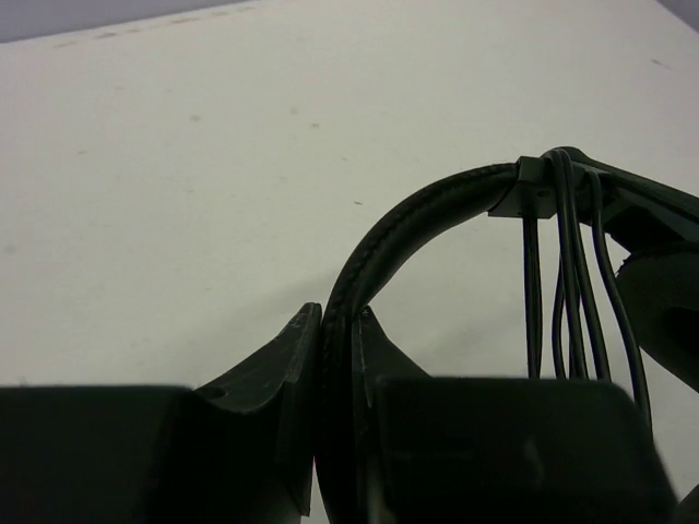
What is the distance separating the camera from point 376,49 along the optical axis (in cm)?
45.8

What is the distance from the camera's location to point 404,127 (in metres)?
0.406

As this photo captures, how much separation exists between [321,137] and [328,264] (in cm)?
13.3

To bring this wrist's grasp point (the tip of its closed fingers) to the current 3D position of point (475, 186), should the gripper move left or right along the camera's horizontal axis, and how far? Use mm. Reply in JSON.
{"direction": "right", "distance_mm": 45}

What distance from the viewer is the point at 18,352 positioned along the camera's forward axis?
0.272 m

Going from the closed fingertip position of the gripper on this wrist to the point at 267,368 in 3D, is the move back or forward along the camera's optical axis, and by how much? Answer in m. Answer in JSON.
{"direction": "back", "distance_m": 0.060}

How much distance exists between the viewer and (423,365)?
29.6cm

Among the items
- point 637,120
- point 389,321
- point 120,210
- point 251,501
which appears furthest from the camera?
point 637,120

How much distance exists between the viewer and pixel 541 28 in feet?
1.674

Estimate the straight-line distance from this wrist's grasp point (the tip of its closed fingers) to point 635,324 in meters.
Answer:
0.121

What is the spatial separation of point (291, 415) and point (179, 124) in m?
0.366

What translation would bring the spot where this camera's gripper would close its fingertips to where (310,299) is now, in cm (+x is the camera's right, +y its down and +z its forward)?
(-2.4, 0.7, 16.1)

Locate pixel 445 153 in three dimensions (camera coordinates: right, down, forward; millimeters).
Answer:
(86, -106, 394)

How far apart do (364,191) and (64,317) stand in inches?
9.45

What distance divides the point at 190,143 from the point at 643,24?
0.577 m

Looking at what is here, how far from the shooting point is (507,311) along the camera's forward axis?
1.057ft

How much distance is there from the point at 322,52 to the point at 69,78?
243 millimetres

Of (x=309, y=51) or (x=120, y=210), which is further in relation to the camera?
(x=309, y=51)

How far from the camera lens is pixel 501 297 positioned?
0.327 metres

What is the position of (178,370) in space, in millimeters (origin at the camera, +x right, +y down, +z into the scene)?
(-113, 67, 277)

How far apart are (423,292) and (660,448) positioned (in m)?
0.189

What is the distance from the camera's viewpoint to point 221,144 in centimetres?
37.2

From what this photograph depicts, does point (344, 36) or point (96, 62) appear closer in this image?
point (96, 62)

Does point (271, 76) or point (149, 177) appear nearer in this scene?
point (149, 177)

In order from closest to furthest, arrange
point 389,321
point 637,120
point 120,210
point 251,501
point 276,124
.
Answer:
point 251,501
point 389,321
point 120,210
point 276,124
point 637,120

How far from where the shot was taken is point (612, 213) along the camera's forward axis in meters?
0.153

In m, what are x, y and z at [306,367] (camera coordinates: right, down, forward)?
(-0.011, 0.023, 0.098)
